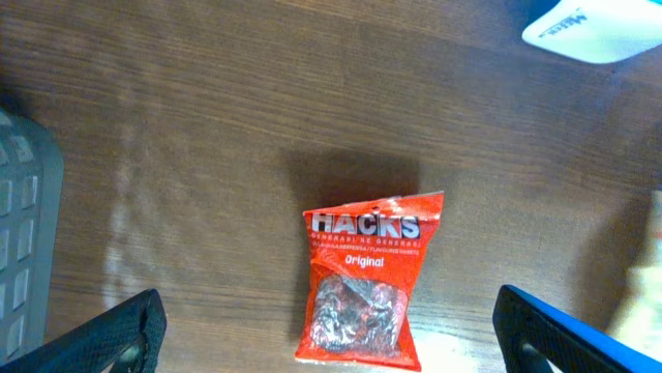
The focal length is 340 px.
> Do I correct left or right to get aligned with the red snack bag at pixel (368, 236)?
right
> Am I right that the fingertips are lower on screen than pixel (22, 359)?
no
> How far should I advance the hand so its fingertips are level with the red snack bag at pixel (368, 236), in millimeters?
around 156 mm
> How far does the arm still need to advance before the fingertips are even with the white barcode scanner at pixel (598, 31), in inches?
around 8.0 in
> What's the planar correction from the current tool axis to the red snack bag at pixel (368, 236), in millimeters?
right 30 mm, down 83 mm
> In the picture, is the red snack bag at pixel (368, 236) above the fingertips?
yes
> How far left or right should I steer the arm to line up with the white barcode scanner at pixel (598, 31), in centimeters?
right 19.9 cm
